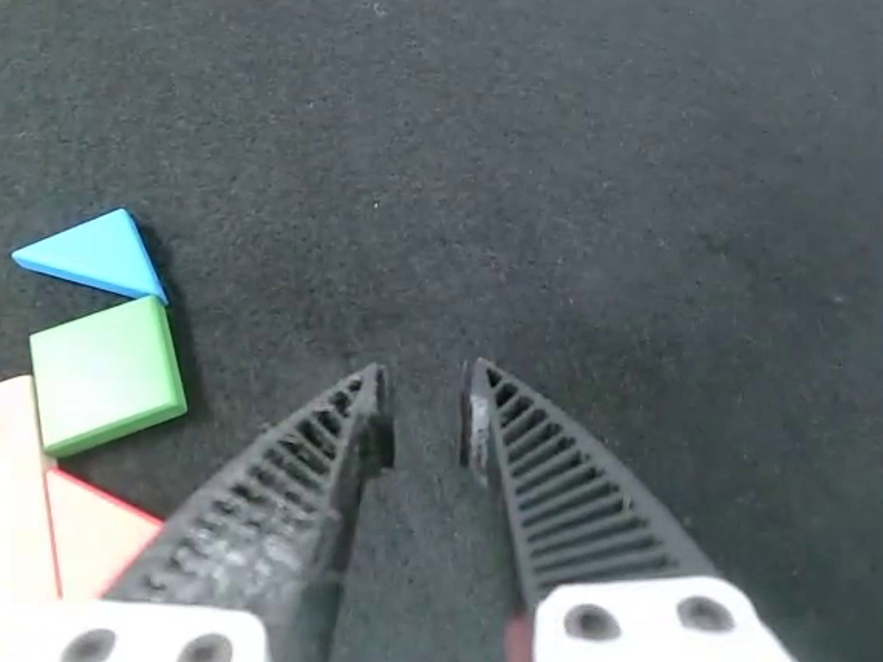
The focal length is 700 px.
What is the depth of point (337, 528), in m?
0.093
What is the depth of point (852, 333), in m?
0.188
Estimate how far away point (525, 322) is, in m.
0.195
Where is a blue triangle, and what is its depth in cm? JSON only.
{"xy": [92, 257], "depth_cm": 20.3}
